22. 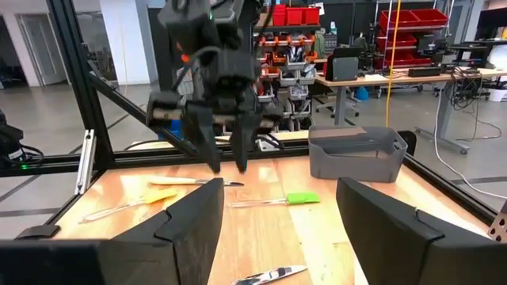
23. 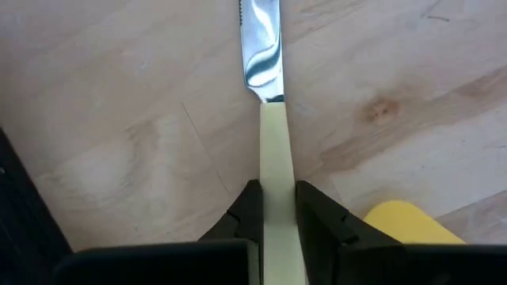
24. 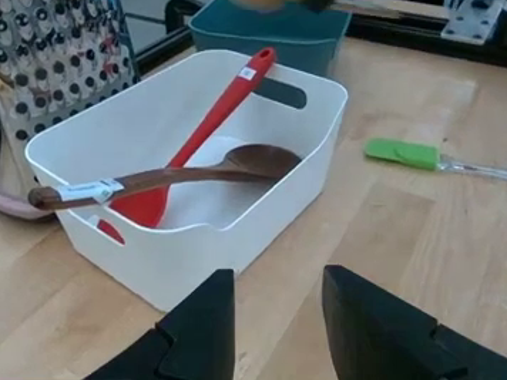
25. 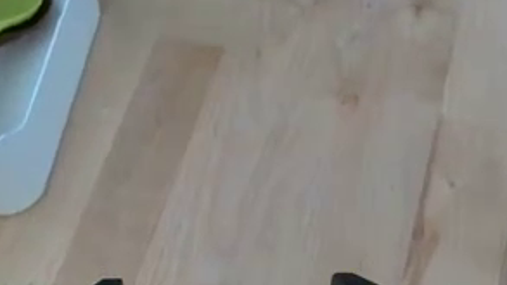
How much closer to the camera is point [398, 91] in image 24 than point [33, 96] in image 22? 452.8cm
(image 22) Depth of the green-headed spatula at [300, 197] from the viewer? 48.9cm
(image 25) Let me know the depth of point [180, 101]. 36.7cm
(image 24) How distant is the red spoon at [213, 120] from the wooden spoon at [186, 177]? 6.6cm
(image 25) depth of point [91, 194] 33.7cm
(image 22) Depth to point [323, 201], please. 47.8cm
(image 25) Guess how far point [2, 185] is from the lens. 29.4cm
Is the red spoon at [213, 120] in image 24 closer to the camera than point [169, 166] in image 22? Yes
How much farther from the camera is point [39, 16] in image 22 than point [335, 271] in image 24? 450.3cm
